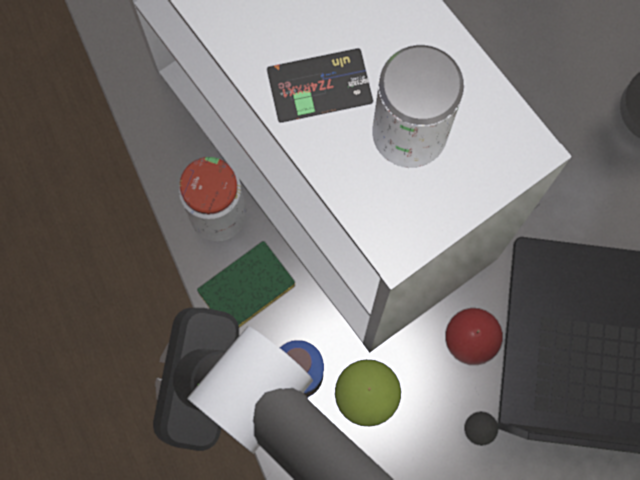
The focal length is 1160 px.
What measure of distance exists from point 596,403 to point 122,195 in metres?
1.315

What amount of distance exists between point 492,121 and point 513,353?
1.447ft

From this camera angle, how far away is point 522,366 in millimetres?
1367

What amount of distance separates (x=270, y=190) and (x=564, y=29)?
17.00 inches

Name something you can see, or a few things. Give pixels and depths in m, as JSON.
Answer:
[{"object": "sponge", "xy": [248, 284], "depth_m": 1.376}, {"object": "can", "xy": [416, 105], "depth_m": 0.882}]

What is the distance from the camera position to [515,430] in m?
1.223

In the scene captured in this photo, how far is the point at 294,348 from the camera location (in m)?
1.258

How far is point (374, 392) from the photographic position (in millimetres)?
1299

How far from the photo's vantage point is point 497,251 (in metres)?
1.318

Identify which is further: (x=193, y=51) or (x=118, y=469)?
(x=118, y=469)

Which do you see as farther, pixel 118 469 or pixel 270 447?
pixel 118 469

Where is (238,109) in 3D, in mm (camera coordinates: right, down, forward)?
(-86, -138, 1223)

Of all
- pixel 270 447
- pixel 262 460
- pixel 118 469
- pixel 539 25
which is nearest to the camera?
pixel 270 447

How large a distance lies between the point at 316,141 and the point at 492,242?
0.908 feet

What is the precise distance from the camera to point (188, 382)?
86.7 cm

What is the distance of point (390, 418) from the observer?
52.07 inches

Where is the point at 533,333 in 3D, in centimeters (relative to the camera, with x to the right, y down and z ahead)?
(25.4, 11.1, 137.6)

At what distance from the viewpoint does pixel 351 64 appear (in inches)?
40.08
